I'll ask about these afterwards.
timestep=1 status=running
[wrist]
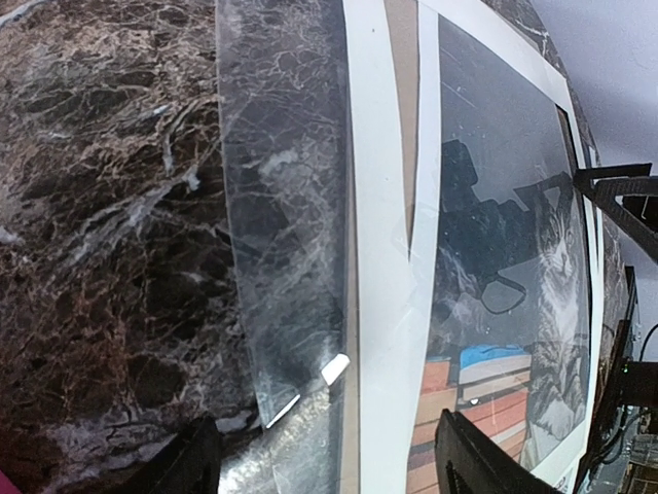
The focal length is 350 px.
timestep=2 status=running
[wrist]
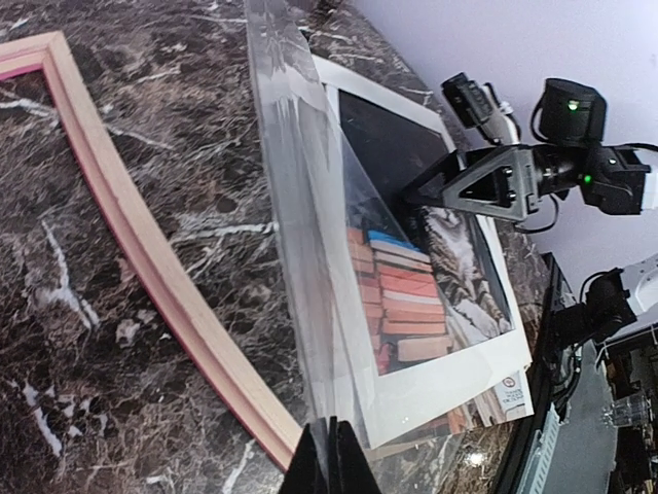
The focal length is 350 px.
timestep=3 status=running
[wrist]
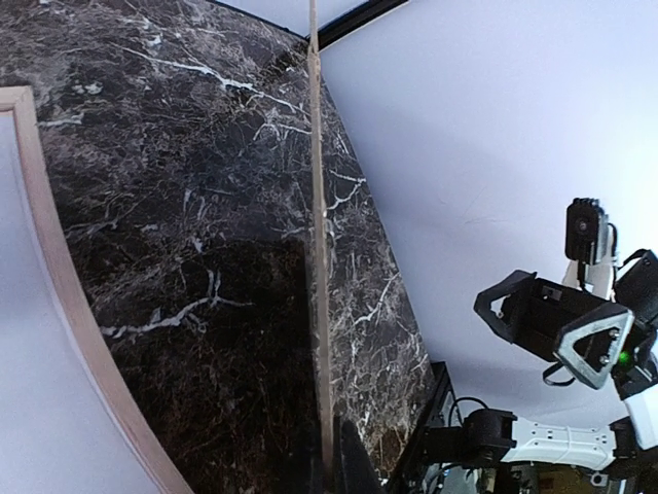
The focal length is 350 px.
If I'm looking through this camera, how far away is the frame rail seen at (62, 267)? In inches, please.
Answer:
7.4 inches.
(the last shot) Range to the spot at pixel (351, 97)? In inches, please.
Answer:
26.2 inches.
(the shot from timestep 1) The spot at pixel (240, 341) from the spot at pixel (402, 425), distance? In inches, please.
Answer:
3.1 inches.
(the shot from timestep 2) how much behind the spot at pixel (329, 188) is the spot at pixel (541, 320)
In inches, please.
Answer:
6.8 inches.
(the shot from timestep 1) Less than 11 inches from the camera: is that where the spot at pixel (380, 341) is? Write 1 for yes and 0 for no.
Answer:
1
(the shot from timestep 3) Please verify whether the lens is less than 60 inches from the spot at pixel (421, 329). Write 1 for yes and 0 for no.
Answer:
1
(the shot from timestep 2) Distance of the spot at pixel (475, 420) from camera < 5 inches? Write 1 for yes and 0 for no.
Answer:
0
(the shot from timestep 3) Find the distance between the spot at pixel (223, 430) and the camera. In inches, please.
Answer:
9.9 inches.
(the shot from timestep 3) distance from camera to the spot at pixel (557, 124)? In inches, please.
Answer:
19.3 inches.
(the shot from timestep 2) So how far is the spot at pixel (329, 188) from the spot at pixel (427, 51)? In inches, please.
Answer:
19.8 inches.
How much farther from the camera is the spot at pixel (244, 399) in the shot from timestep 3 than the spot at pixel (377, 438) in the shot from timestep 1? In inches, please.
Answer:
6.1 inches.
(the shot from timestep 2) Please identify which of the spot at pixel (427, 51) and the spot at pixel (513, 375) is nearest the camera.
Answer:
The spot at pixel (513, 375).
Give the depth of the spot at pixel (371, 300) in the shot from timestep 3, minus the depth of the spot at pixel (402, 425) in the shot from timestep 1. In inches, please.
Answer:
14.7 inches.
